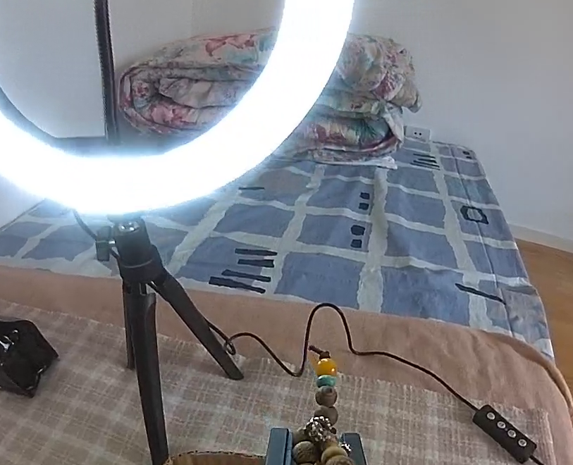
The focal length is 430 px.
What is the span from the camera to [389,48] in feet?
3.150

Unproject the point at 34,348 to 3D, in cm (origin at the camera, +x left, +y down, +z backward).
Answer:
(26.2, 10.5, -38.2)

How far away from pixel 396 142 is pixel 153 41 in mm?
815

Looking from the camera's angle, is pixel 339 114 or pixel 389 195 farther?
pixel 339 114

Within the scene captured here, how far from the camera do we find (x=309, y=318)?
1.602 ft

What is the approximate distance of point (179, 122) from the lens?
3.515ft

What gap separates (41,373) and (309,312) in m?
0.312

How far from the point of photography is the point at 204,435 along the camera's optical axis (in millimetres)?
343

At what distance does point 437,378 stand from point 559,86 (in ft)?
4.313

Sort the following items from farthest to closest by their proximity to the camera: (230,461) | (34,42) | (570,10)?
1. (570,10)
2. (34,42)
3. (230,461)

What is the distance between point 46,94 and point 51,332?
0.655m

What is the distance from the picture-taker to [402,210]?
833mm

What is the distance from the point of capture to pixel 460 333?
18.64 inches

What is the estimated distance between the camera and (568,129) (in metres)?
1.271

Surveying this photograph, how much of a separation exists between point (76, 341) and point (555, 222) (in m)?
1.604

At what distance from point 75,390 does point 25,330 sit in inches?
3.14

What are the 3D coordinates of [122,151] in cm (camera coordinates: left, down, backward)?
(9.6, -5.2, -24.4)

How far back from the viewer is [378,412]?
367mm

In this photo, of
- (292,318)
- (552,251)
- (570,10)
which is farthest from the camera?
(552,251)

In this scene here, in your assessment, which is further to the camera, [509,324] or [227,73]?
[227,73]

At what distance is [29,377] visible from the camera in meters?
0.373

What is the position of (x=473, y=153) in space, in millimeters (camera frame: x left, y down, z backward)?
(-589, -277, -1291)

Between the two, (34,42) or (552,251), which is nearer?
(34,42)
